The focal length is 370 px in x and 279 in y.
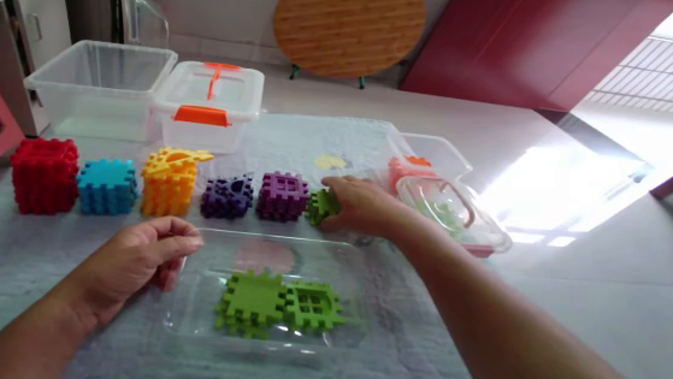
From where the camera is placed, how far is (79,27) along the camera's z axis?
3.481ft

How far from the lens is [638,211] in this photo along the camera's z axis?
209.6 centimetres

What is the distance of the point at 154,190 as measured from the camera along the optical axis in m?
0.400

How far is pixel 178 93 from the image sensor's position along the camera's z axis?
48.9 centimetres

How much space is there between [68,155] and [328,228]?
1.032 feet

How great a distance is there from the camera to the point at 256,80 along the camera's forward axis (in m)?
0.560

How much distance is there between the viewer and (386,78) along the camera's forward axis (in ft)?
7.339

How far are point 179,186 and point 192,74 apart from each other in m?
0.282

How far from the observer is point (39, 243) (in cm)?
37.1

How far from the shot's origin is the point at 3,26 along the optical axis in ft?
2.480

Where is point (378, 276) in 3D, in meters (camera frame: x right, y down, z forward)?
(0.041, 0.121, 0.474)

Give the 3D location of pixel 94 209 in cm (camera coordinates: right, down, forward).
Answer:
(-26.9, 3.2, 40.3)

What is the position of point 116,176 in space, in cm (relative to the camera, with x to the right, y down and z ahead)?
(-23.7, -1.4, 38.1)

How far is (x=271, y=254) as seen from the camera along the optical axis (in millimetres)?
451

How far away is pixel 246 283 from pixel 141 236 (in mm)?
117
